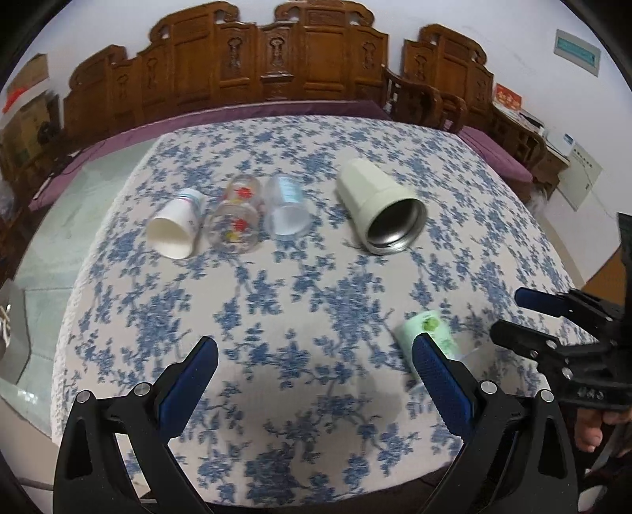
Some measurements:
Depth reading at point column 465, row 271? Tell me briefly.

31.1 centimetres or so.

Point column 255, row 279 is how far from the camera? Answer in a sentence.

It's roughly 28.4 centimetres from the lens.

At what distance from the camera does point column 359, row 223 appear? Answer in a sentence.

Point column 359, row 223 sits about 28.7 centimetres away.

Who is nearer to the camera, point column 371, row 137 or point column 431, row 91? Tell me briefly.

Point column 371, row 137, I think.

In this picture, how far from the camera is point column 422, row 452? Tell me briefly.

Depth: 17.5 centimetres.

